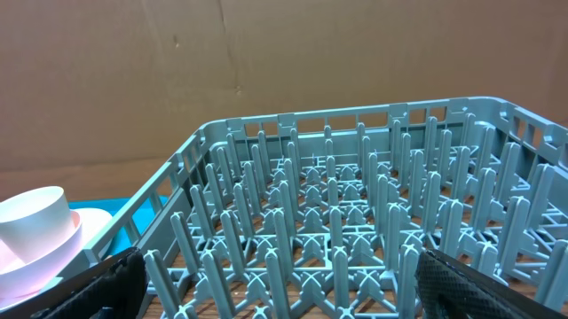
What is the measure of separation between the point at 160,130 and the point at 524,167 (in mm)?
650

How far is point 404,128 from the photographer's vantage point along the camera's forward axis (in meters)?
0.48

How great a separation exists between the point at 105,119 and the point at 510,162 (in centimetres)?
74.3

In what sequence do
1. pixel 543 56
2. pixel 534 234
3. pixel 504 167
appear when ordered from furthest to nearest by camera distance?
pixel 543 56 → pixel 504 167 → pixel 534 234

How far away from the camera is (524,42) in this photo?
1.663 ft

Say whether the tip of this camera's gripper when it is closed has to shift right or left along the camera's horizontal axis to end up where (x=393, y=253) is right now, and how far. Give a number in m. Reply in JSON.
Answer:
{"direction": "right", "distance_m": 0.108}

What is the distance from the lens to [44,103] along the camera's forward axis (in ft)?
2.06

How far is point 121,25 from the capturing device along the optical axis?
542mm

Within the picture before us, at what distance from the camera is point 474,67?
20.89 inches

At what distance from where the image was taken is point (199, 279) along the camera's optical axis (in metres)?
0.31

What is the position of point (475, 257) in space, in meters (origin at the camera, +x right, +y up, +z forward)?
(0.185, -0.094, 0.271)

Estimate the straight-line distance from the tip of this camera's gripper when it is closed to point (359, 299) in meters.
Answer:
0.20

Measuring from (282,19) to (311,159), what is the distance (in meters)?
0.26

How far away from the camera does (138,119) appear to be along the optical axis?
62.8cm

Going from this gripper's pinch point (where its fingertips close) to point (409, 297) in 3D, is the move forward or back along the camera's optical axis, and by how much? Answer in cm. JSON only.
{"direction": "forward", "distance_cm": 14.8}

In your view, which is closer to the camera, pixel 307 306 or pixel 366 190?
pixel 307 306

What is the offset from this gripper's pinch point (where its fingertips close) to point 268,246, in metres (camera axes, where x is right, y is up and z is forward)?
(-0.014, -0.066, 0.233)

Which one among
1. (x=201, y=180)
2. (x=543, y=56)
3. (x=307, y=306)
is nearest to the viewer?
(x=307, y=306)

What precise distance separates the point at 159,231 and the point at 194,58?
0.36 m

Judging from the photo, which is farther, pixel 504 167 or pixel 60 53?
pixel 60 53

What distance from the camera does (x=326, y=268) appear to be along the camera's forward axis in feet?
0.94

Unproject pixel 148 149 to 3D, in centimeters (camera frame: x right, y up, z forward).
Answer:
(-30.6, 2.1, 66.1)

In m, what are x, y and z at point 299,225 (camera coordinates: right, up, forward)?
(0.025, -0.091, 0.389)

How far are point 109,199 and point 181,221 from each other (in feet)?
0.92

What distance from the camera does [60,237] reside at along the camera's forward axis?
1.061 ft

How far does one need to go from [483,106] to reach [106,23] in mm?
679

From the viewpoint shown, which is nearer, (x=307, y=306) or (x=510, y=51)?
(x=307, y=306)
